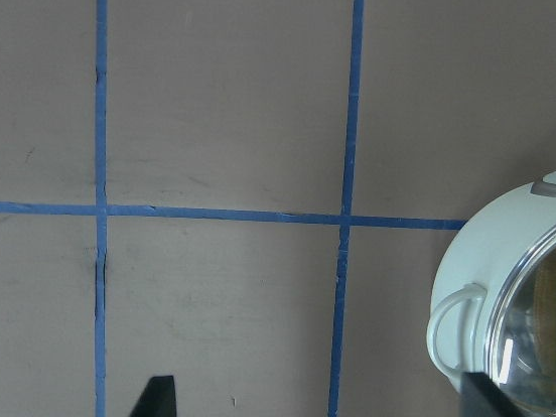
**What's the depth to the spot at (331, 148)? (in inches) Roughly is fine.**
18in.

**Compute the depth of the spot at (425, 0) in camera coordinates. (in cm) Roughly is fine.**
44cm.

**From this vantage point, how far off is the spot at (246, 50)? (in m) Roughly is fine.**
0.44m.

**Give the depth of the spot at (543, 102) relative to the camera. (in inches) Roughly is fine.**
18in.

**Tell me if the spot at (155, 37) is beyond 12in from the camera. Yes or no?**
Yes.

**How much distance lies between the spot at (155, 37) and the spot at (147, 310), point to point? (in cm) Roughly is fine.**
27cm.

